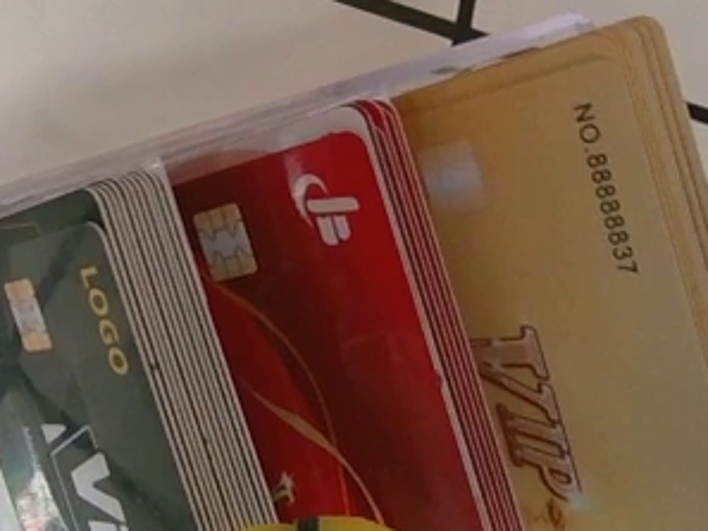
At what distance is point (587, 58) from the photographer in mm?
137

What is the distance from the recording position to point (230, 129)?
0.18m

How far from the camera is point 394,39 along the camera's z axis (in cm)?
19.8

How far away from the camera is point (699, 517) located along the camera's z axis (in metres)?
0.14

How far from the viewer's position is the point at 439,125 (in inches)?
5.84

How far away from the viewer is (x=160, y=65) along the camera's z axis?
17.8 centimetres

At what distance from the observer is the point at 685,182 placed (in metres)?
0.14

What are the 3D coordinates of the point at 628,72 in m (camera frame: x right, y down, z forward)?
(0.039, -0.027, 0.135)

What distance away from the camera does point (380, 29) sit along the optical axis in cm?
19.6

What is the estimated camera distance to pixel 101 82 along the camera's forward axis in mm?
173
